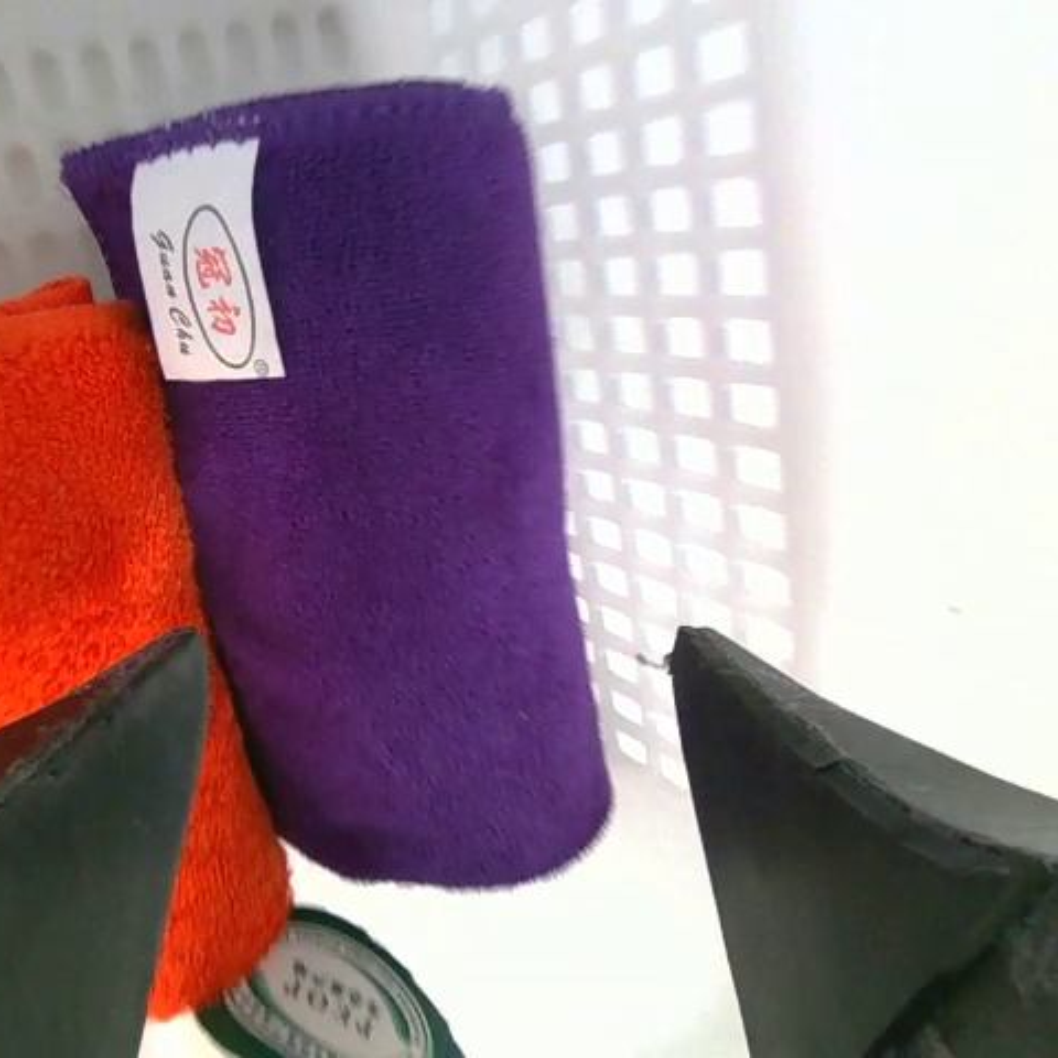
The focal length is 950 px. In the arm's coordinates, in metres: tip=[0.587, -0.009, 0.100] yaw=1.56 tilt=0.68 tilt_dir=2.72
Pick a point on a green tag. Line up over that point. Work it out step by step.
Green tag: pixel (331, 1001)
Spot straight below the gripper: (415, 615)
Offset right in the image ≈ -0.017 m
Offset up in the image ≈ -0.076 m
Image right, in the arm's axes = (cos(yaw), sin(yaw)) = (cos(1.56), sin(1.56)) = (0.011, 1.000)
Image up, in the arm's axes = (-sin(yaw), cos(yaw)) = (-1.000, 0.011)
Move = offset right × image right + offset up × image up = -0.017 × (0.011, 1.000) + (-0.076) × (-1.000, 0.011) = (0.076, -0.018) m
Goal = tip + move = (0.587, -0.009) + (0.076, -0.018) = (0.663, -0.027) m
Length of the move = √(0.076² + (-0.018)²) = 0.078 m
Lined up before the move (within 0.02 m)? 0.078 ≥ 0.02, so no
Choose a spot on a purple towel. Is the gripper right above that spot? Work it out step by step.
Purple towel: pixel (371, 463)
Spot straight below the gripper: (415, 615)
Offset right in the image ≈ -0.007 m
Offset up in the image ≈ 0.027 m
Image right, in the arm's axes = (cos(yaw), sin(yaw)) = (cos(1.56), sin(1.56)) = (0.011, 1.000)
Image up, in the arm's axes = (-sin(yaw), cos(yaw)) = (-1.000, 0.011)
Move = offset right × image right + offset up × image up = -0.007 × (0.011, 1.000) + 0.027 × (-1.000, 0.011) = (-0.027, -0.007) m
Goal = tip + move = (0.587, -0.009) + (-0.027, -0.007) = (0.560, -0.016) m
Length of the move = √((-0.027)² + (-0.007)²) = 0.028 m
Lined up (within 0.02 m)? 0.028 ≥ 0.02, so no
